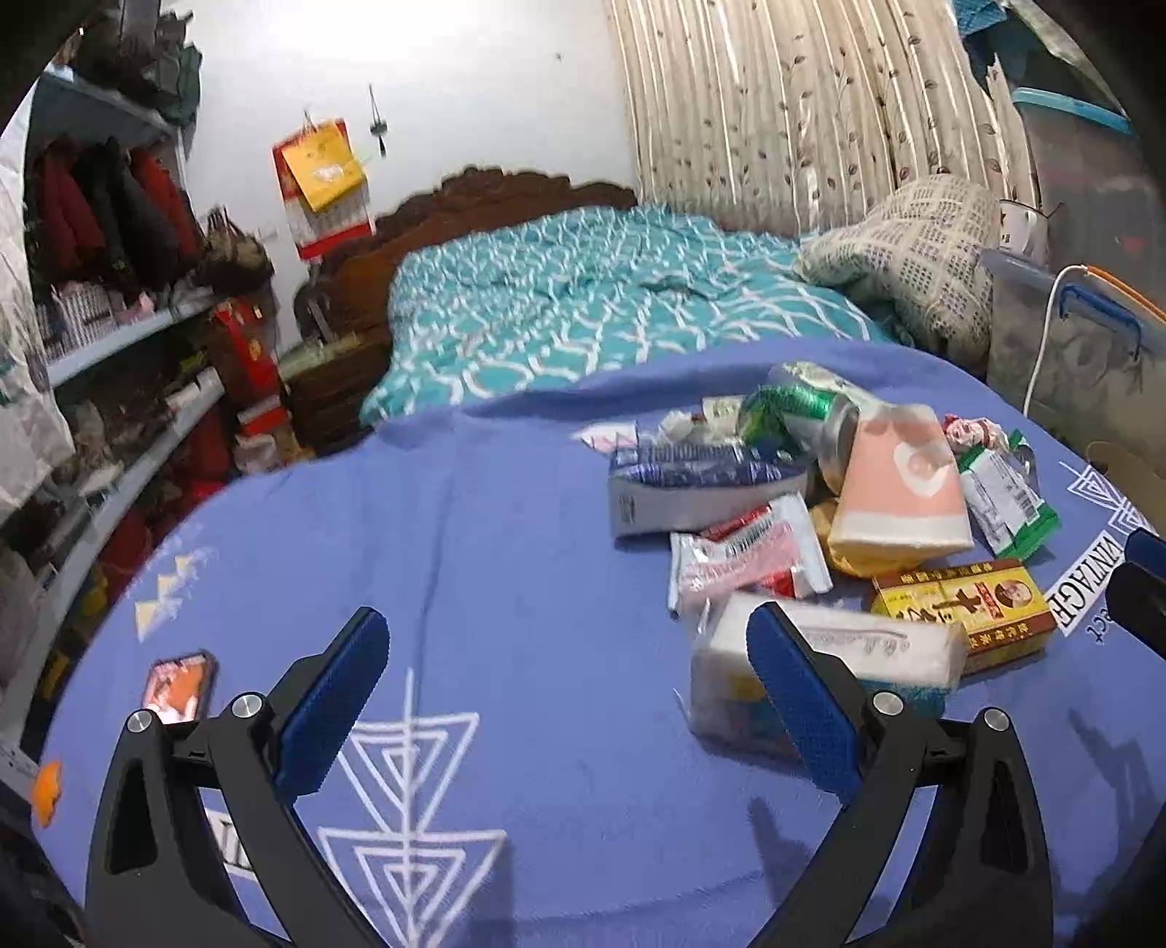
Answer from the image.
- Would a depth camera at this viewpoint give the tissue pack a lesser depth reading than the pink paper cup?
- Yes.
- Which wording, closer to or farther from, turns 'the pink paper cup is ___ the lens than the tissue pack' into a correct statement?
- Farther from.
